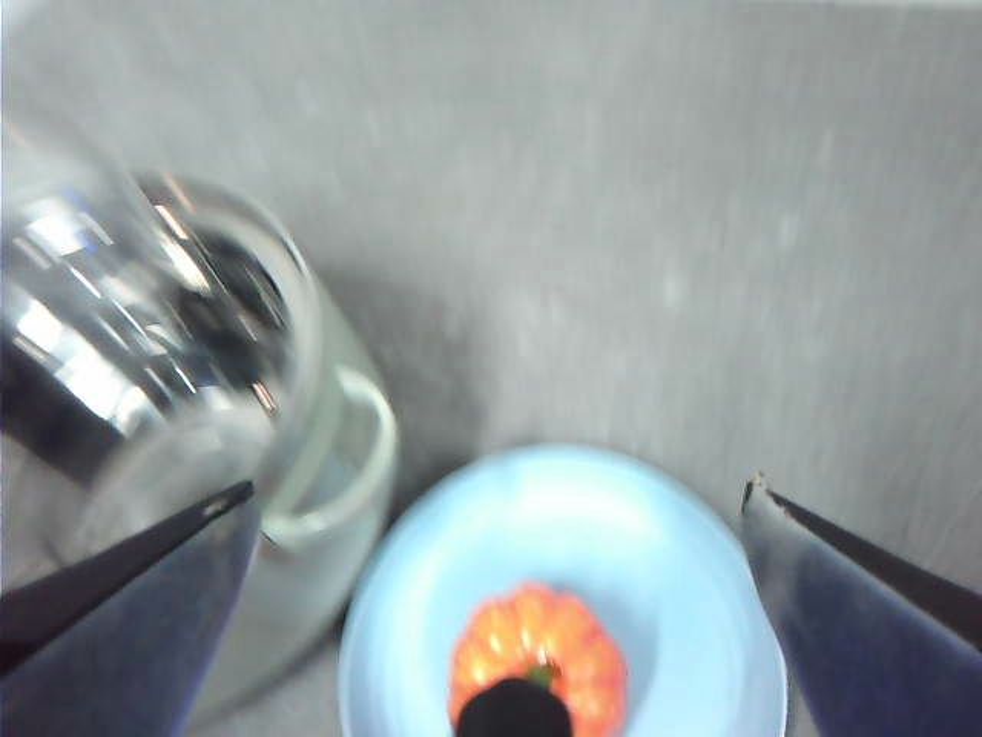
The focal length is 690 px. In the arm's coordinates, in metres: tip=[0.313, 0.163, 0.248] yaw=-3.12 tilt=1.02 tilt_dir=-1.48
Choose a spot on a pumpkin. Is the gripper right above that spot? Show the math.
Pumpkin: pixel (537, 665)
Where the gripper would land: (553, 729)
Gap right in the image ≈ -0.004 m
Gap up in the image ≈ 0.013 m
Image right, in the arm's axes = (cos(yaw), sin(yaw)) = (cos(-3.12), sin(-3.12)) = (-1.000, -0.022)
Image up, in the arm's axes = (-sin(yaw), cos(yaw)) = (0.022, -1.000)
Move = gap right * image right + gap up * image up = -0.004 * (-1.000, -0.022) + 0.013 * (0.022, -1.000) = (0.004, -0.013) m
Target = tip + move = (0.313, 0.163) + (0.004, -0.013) = (0.317, 0.150) m
Length of the move = sqrt(0.004^2 + (-0.013)^2) = 0.014 m
Lined up (within 0.02 m)? 0.014 < 0.02, so yes
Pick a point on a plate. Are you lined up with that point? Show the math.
Plate: pixel (674, 538)
Where the gripper would land: (553, 729)
Gap right in the image ≈ 0.064 m
Gap up in the image ≈ 0.083 m
Image right, in the arm's axes = (cos(yaw), sin(yaw)) = (cos(-3.12), sin(-3.12)) = (-1.000, -0.022)
Image up, in the arm's axes = (-sin(yaw), cos(yaw)) = (0.022, -1.000)
Move = gap right * image right + gap up * image up = 0.064 * (-1.000, -0.022) + 0.083 * (0.022, -1.000) = (-0.062, -0.084) m
Target = tip + move = (0.313, 0.163) + (-0.062, -0.084) = (0.251, 0.079) m
Length of the move = sqrt((-0.062)^2 + (-0.084)^2) = 0.104 m
Lined up (within 0.02 m)? 0.104 >= 0.02, so no
